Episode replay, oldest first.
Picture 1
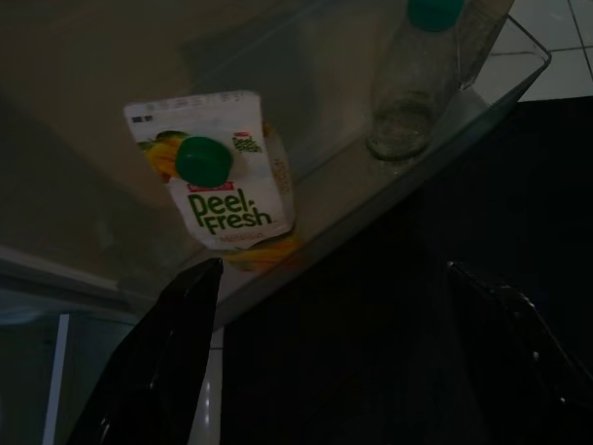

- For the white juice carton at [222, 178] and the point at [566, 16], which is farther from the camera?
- the point at [566, 16]
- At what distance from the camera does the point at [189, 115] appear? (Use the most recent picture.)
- ~14.2 centimetres
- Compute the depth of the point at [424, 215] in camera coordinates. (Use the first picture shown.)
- ~44.2 centimetres
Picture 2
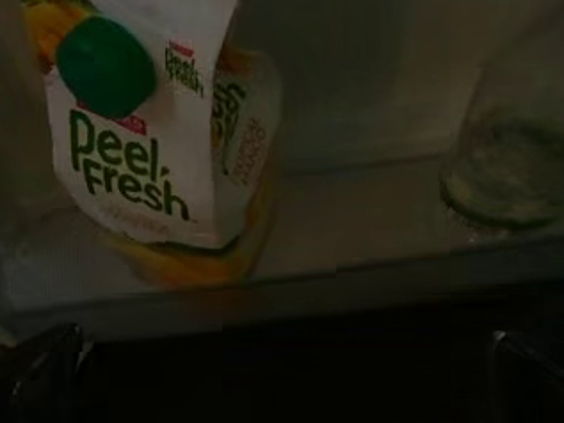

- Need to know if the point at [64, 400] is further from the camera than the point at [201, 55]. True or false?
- false
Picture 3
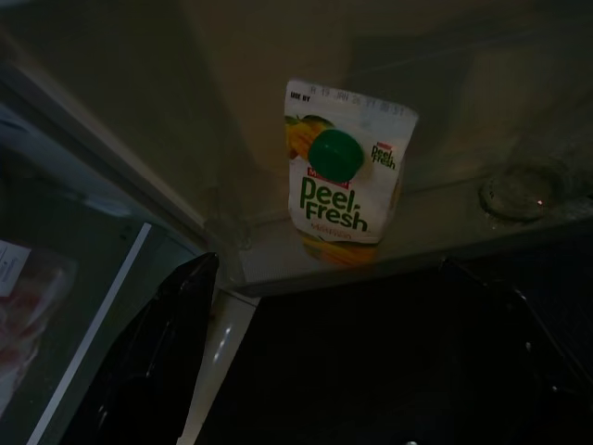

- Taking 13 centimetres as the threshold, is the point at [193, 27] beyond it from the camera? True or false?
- true
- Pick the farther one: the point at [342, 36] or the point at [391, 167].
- the point at [342, 36]
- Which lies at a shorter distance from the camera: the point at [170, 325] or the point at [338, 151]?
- the point at [170, 325]
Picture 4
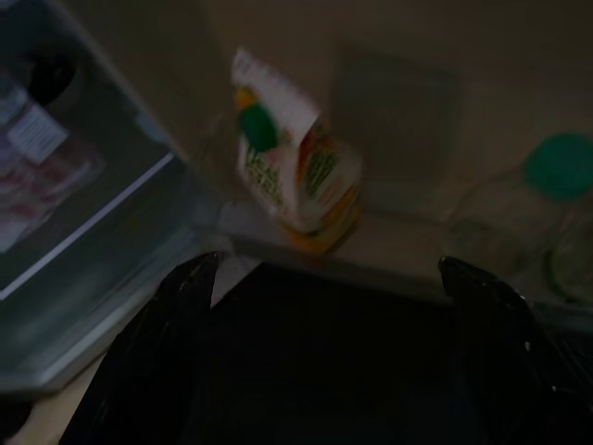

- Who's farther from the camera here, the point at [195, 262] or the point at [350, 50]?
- the point at [350, 50]
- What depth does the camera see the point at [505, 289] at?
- ~8.5 centimetres
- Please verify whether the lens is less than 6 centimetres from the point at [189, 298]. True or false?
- false
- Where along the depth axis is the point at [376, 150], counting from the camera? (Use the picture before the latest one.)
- ~18.0 centimetres
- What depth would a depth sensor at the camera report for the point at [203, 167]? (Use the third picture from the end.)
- ~21.6 centimetres
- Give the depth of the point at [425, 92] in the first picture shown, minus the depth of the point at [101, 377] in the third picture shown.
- 15.1 centimetres
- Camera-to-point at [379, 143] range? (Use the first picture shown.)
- ~26.6 centimetres
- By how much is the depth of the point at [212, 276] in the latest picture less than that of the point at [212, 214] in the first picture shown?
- 7.6 centimetres
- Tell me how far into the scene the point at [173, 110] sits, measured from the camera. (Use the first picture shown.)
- ~14.1 centimetres
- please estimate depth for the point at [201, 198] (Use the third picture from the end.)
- ~22.6 centimetres
